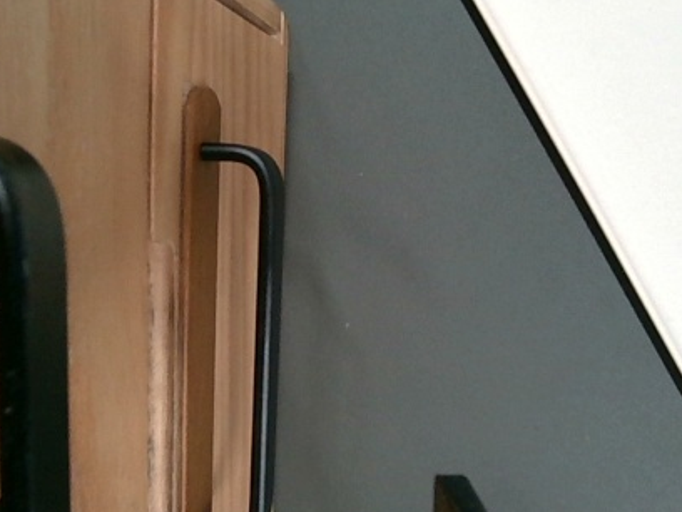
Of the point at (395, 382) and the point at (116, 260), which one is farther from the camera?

The point at (395, 382) is deeper.

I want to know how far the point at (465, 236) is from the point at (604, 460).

Around 145 millimeters, point to point.

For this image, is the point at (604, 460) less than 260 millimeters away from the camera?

No

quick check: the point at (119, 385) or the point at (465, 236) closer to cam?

It's the point at (119, 385).

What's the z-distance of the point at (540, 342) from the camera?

Around 366 millimeters.

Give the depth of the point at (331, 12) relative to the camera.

It's roughly 364 millimeters from the lens.

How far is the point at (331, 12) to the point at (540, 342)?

Just about 217 millimeters.

